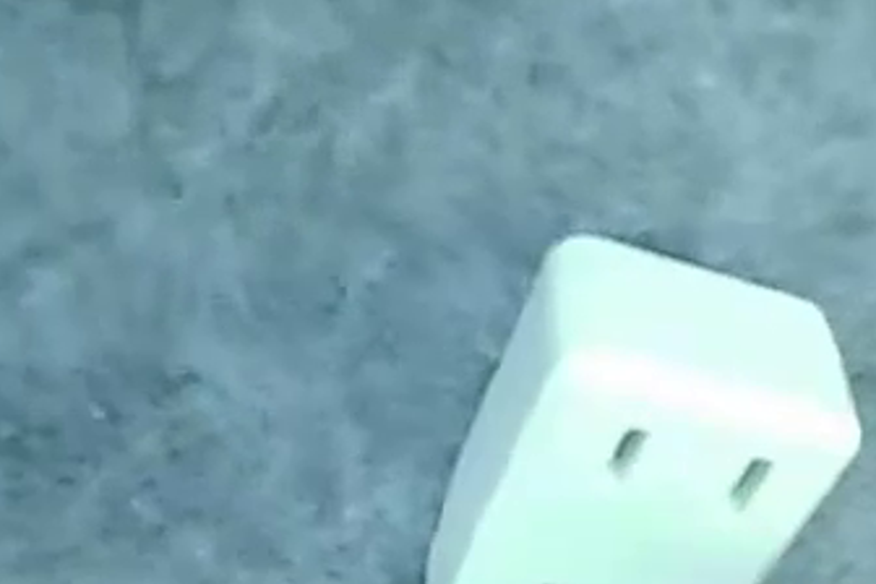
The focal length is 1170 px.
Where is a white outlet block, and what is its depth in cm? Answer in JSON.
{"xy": [663, 428], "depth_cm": 10.4}
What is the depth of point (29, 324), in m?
0.10
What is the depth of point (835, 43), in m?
0.10
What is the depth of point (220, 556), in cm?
11.5
